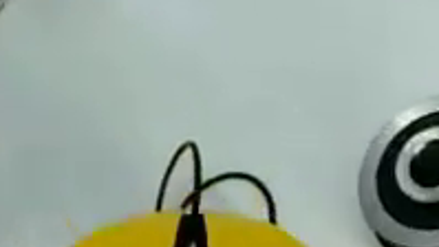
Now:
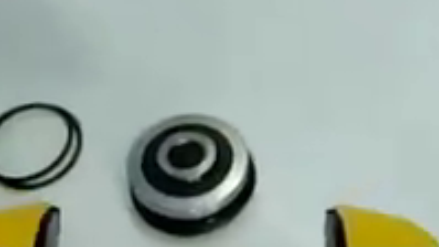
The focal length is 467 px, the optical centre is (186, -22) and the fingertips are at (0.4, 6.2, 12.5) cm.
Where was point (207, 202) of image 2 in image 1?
out of view
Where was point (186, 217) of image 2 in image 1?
out of view
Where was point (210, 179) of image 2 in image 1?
out of view
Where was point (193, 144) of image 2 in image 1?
[437, 146]
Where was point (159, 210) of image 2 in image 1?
out of view
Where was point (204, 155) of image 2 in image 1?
out of view
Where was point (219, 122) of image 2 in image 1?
out of view
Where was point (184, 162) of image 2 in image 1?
[437, 177]
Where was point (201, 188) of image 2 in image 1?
out of view
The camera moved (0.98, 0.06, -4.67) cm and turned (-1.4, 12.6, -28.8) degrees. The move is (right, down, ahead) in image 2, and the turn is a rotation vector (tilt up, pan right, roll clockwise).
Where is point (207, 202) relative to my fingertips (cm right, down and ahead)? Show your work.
Match in image 1: out of view, so can't triangulate
Depth by eye: about 13.7 cm
Right of the camera: about 0.7 cm
Down from the camera: about 7.2 cm
From the fingertips = (right, down, depth) - fingertips = (0.7, 7.2, 13.7) - (0.4, 6.2, 12.5) = (0.3, 1.0, 1.2) cm
If I closed now, would that point be between the fingertips? maybe
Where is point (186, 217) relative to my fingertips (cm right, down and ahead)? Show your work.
Match in image 1: out of view, so can't triangulate
Depth by eye: about 13.6 cm
Right of the camera: about 0.0 cm
Down from the camera: about 7.6 cm
From the fingertips = (right, down, depth) - fingertips = (0.0, 7.6, 13.6) - (0.4, 6.2, 12.5) = (-0.4, 1.4, 1.1) cm
If I closed now, would that point be between the fingertips? maybe
